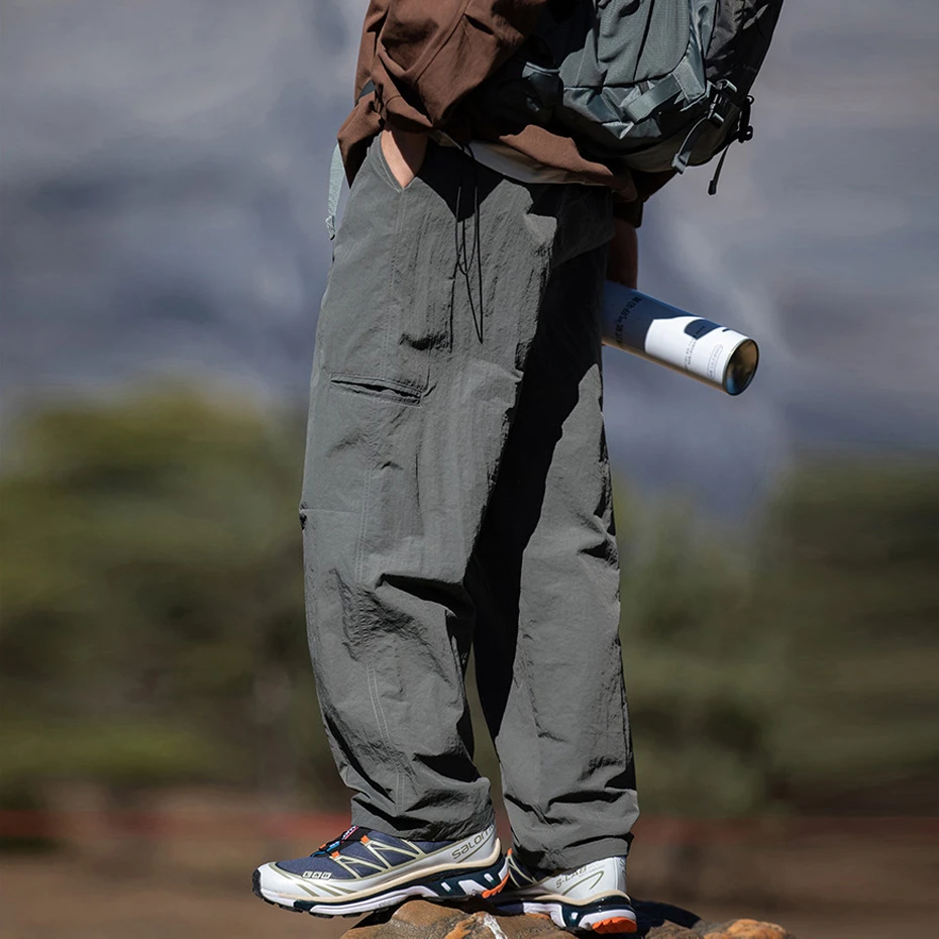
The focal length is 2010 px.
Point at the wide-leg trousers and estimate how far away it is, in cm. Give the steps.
Location: (467, 512)
Edges: (447, 148), (523, 860)
Apparent size = sqrt((523 - 447)**2 + (860 - 148)**2) = 716 px
Real size ~ 85.9 cm
Depth = focal length * real size / apparent size = 2010 * 85.9 / 716 = 241.1 cm
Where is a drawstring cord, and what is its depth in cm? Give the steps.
Location: (476, 242)
Edges: (461, 143), (480, 341)
Apparent size = sqrt((480 - 461)**2 + (341 - 143)**2) = 199 px
Real size ~ 23.6 cm
Depth = focal length * real size / apparent size = 2010 * 23.6 / 199 = 238.4 cm
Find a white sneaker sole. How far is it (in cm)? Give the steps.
Location: (400, 894)
Edges: (256, 896), (507, 879)
Apparent size = sqrt((507 - 256)**2 + (896 - 879)**2) = 252 px
Real size ~ 30.7 cm
Depth = focal length * real size / apparent size = 2010 * 30.7 / 252 = 244.9 cm
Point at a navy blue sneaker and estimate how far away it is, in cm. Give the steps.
Location: (383, 872)
Edges: (255, 884), (506, 860)
Apparent size = sqrt((506 - 255)**2 + (884 - 860)**2) = 252 px
Real size ~ 30.2 cm
Depth = focal length * real size / apparent size = 2010 * 30.2 / 252 = 240.9 cm
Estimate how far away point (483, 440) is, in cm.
241.6
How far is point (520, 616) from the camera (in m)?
2.577
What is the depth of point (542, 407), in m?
2.577
